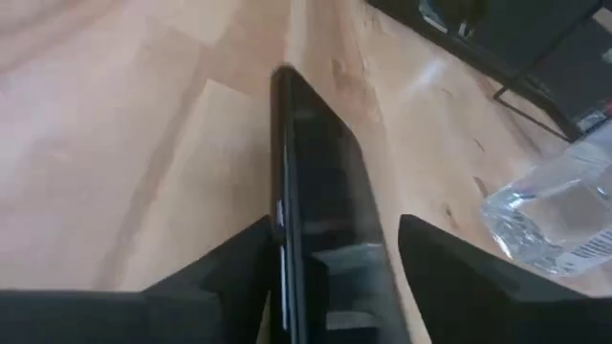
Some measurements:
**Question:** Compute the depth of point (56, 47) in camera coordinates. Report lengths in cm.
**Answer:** Approx. 12 centimeters.

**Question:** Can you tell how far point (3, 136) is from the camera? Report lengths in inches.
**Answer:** Approx. 4 inches.

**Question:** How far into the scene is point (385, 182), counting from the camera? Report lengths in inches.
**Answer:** Approx. 7 inches.

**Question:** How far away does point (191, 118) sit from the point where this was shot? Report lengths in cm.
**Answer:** Approx. 13 centimeters.

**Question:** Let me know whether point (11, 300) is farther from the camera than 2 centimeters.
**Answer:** Yes.

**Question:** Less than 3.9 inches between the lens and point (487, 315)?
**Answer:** Yes.

